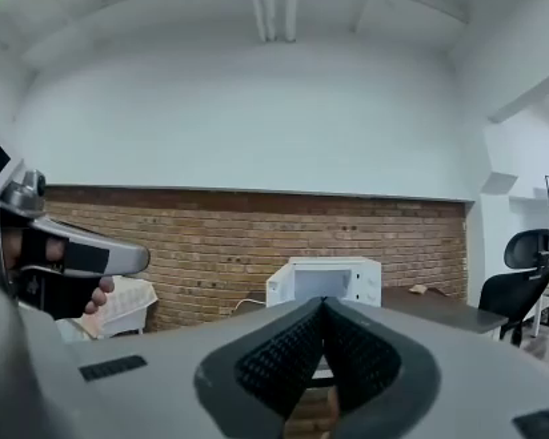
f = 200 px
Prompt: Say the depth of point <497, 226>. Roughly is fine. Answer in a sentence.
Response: The distance between the lens and point <497, 226> is 39 inches.

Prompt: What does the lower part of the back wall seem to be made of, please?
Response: It seems to be made of brick.

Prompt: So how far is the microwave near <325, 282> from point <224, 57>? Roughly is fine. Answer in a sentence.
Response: Going straight from the microwave near <325, 282> to point <224, 57> covers 70 inches.

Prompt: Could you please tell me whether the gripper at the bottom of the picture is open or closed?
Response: It looks closed

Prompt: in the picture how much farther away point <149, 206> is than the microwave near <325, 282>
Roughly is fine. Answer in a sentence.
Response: Point <149, 206> sits deeper in the scene than the microwave near <325, 282>, by 17 inches.

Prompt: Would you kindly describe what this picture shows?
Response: A gripper is in the foreground of a room with a white box-shaped appliance near a dark tabletop, a black office chair to the right, and a hand holding a device on the left.

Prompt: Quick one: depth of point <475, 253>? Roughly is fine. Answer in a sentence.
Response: From the look of it, point <475, 253> is 43 inches from the camera.

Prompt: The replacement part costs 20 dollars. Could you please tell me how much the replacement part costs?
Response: 20 dollars

